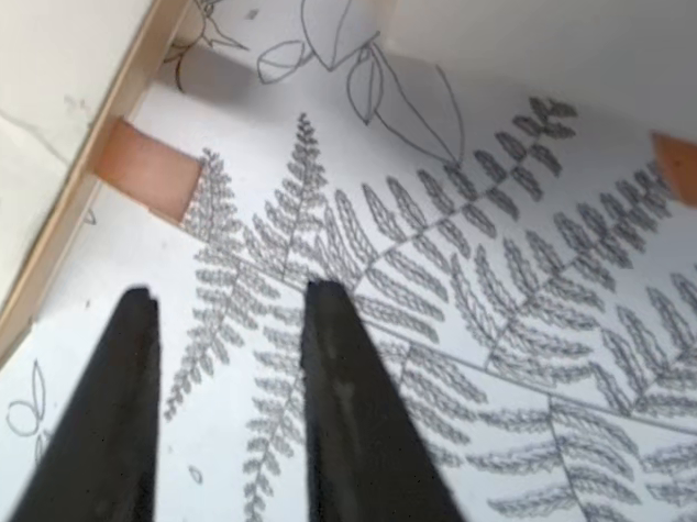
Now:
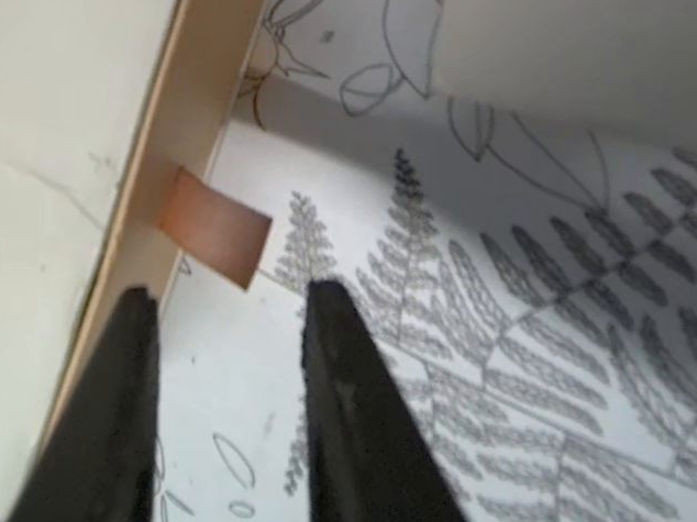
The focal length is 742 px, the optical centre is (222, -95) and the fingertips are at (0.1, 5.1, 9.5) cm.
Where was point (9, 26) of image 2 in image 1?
out of view
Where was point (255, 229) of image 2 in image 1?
[190, 173]
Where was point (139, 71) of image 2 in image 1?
[125, 26]
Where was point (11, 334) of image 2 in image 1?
out of view
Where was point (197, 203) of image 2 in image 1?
[133, 149]
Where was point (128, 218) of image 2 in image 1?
[88, 156]
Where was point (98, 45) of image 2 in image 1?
[84, 1]
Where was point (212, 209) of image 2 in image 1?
[148, 154]
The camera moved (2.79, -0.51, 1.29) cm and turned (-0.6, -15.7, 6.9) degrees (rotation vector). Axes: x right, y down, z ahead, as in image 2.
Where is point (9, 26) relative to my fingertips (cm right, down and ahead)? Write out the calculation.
In image 1: out of view, so can't triangulate
Estimated depth: about 10.3 cm
Right of the camera = (x - centre x) * depth / focal length = (9 - 222) * 10.3 / 742 = -3.0 cm
Down from the camera = (y - centre y) * depth / focal length = (26 - (-95)) * 10.3 / 742 = 1.7 cm
From the fingertips = (right, down, depth) - fingertips = (-3.0, 1.7, 10.3) - (0.1, 5.1, 9.5) = (-3.1, -3.4, 0.8) cm
Is that point where the fingertips would close? no
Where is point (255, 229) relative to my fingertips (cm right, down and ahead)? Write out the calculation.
In image 1: (190, 173)
Lens distortion: small
Without the rotation = (190, 173) rotated by (0.6, 15.7, -6.9) degrees = (429, 162)
Disparity in x = 429 - 255 = 174 px
Pixels from centre = 429 - 222 = 207 px
Depth = (focal length * move right - pixels from centre * move ahead) / disparity = (742 * 2.79 - 207 * 1.29) / 174 = (2070.18 - 267.03) / 174 = 1803.15 / 174 = 10.4 cm
Right of the camera: about 0.5 cm
Down from the camera: about 4.2 cm
From the fingertips = (right, down, depth) - fingertips = (0.5, 4.2, 10.4) - (0.1, 5.1, 9.5) = (0.4, -0.9, 0.9) cm
Is that point where the fingertips would close? maybe
